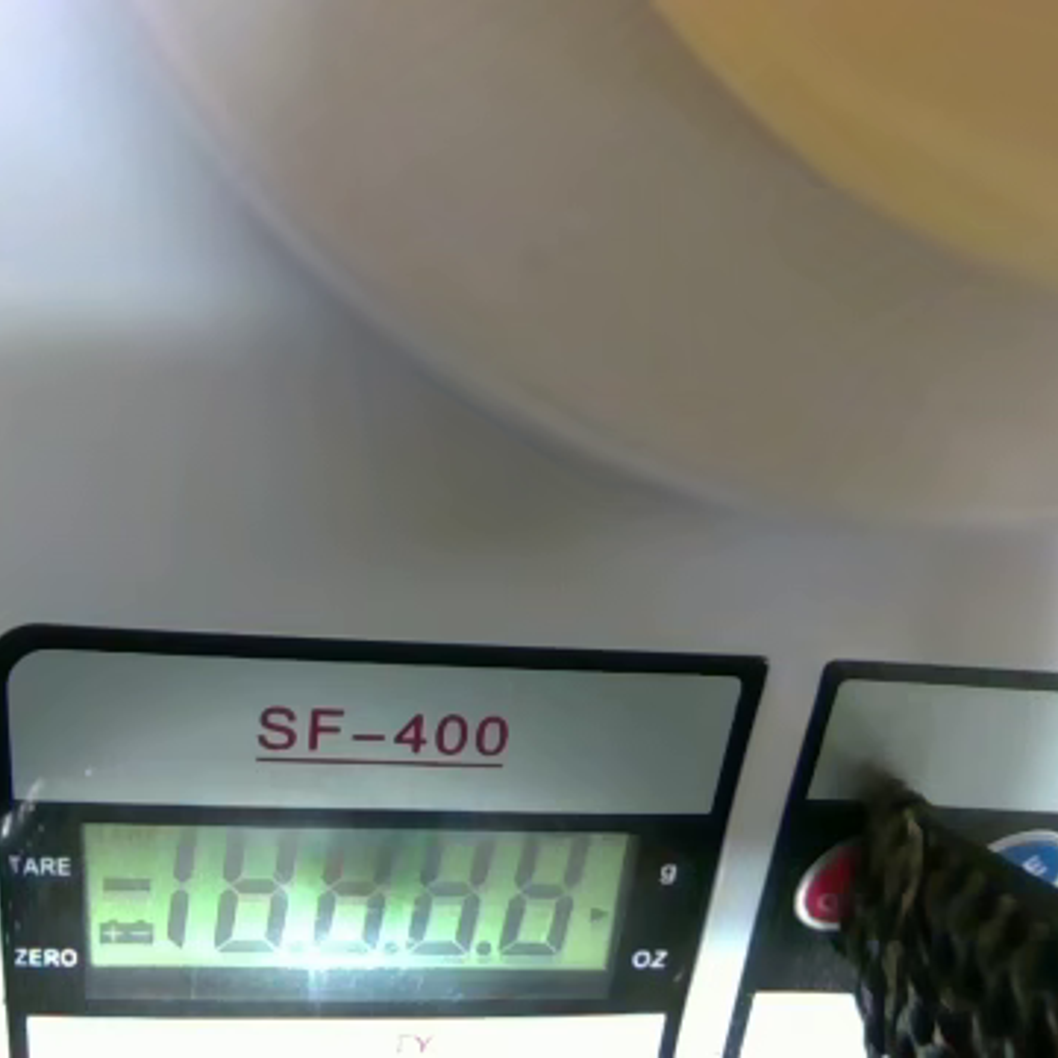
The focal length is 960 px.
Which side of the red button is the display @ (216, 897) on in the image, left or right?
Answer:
left
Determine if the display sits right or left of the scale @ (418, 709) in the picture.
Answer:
left
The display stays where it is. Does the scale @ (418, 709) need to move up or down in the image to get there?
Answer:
down
